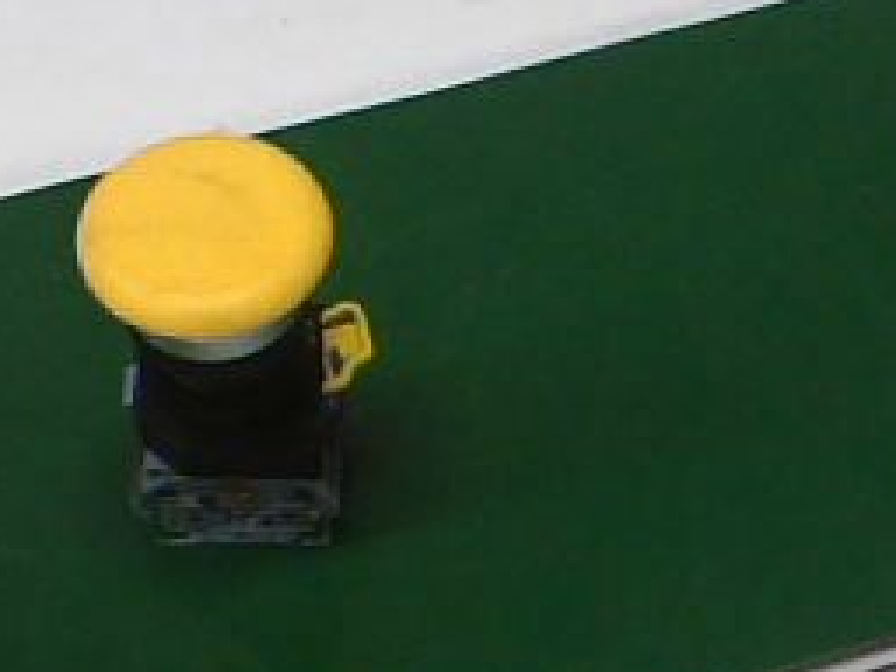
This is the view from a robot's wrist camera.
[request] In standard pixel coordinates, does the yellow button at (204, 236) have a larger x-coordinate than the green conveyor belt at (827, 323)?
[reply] No.
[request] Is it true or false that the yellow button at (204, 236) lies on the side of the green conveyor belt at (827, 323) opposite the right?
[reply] True.
